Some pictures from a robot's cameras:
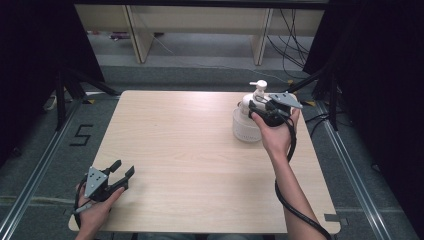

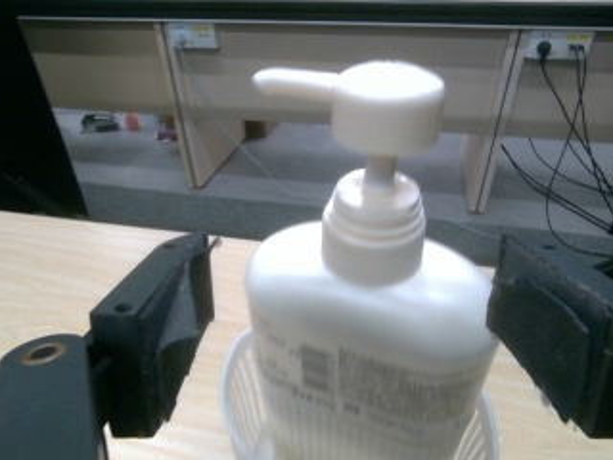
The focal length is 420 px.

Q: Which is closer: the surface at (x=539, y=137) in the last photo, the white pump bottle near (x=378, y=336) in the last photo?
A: white pump bottle near (x=378, y=336) in the last photo
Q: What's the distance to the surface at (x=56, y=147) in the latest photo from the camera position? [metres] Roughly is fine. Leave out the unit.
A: 1.3
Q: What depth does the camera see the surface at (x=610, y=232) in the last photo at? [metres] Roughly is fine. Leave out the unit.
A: 1.3
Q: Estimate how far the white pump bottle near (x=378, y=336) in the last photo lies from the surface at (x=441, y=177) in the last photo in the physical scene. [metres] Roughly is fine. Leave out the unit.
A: 1.9
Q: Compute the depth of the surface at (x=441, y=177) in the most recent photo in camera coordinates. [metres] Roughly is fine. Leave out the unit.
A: 1.9
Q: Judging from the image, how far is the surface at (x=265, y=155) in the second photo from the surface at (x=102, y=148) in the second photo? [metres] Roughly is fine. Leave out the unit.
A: 0.9
